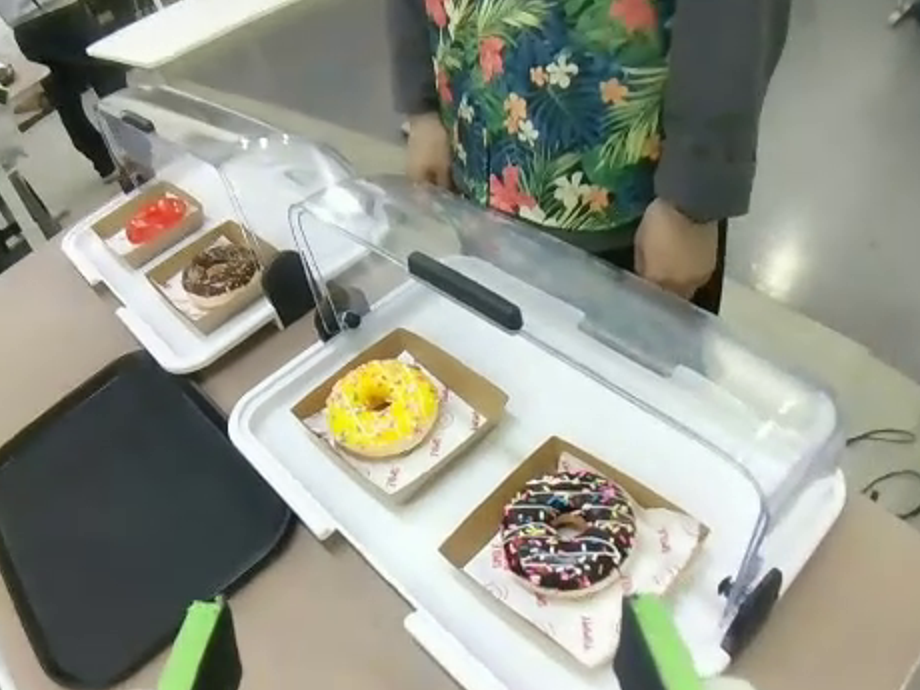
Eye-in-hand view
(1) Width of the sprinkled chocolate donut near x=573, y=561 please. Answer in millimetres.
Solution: Approximately 87 mm.
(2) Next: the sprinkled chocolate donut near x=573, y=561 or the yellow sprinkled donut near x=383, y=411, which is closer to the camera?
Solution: The sprinkled chocolate donut.
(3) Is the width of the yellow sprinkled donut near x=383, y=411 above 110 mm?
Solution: No.
